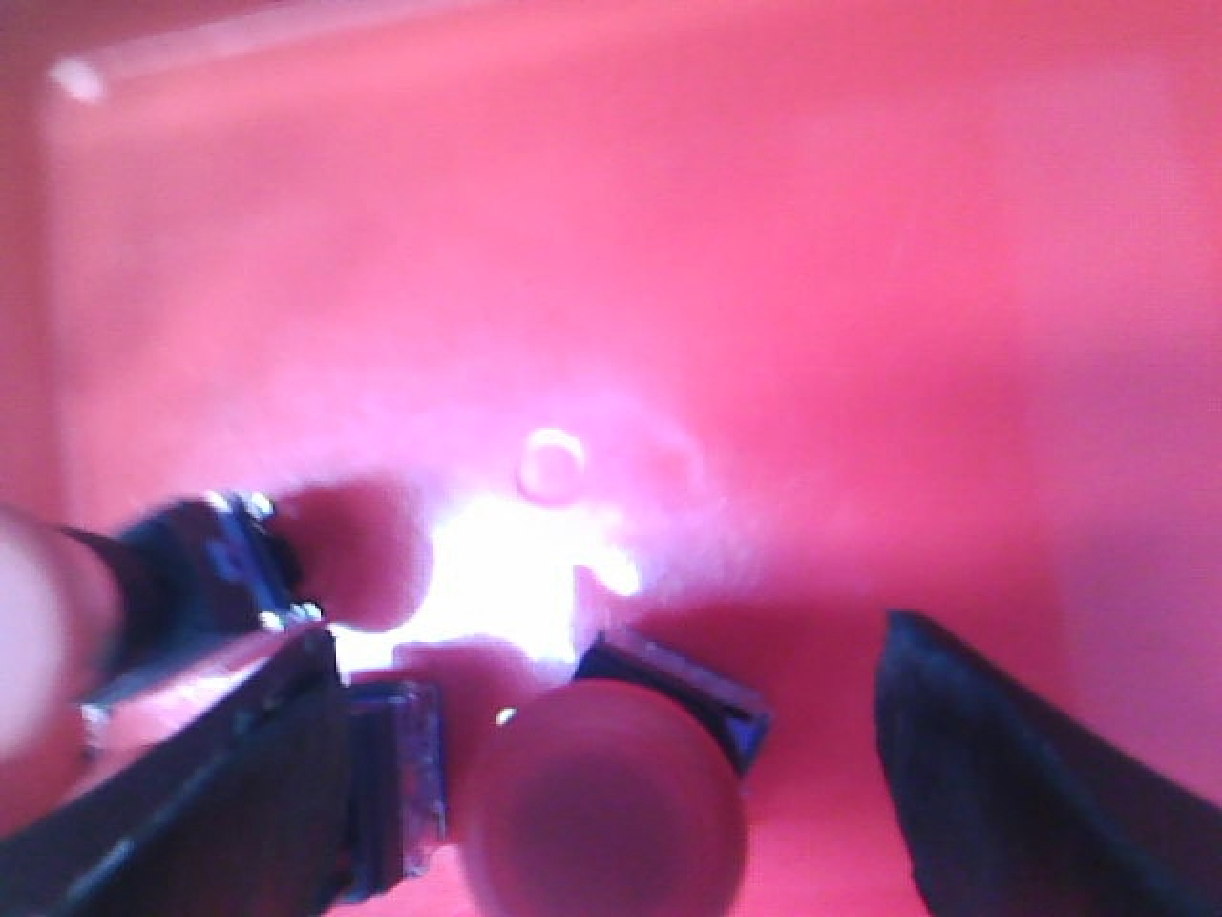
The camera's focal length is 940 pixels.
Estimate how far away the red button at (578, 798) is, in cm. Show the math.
True size ≈ 3.7 cm
Endpoints: (461, 798), (741, 798)
Apparent size = 741 − 461 = 280 px
Distance = focal length × true size ÷ apparent size = 940 × 3.7 ÷ 280 = 12.4 cm
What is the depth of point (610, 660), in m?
0.169
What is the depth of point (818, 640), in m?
0.190
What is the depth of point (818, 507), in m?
0.192
